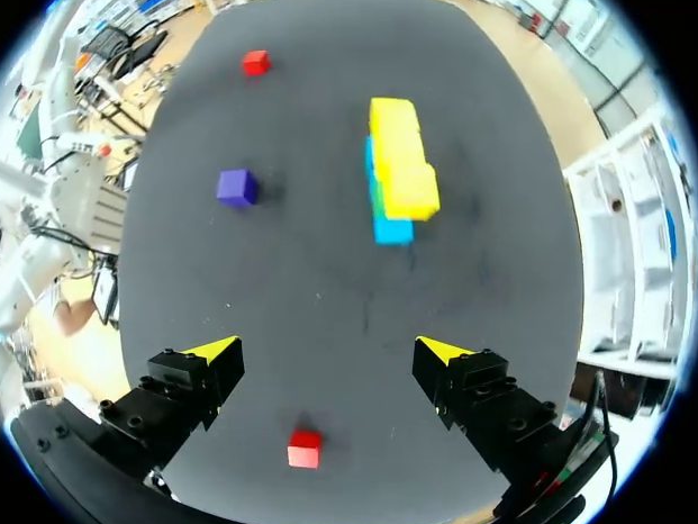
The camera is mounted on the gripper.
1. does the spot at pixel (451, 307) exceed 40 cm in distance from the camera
no
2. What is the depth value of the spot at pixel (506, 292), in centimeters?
22.3 cm
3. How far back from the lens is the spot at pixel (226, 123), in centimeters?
24.1 cm
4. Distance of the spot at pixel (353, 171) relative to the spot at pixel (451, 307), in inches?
6.7 in
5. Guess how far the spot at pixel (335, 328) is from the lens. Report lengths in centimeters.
21.7 cm
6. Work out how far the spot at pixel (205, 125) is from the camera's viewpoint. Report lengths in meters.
0.241 m
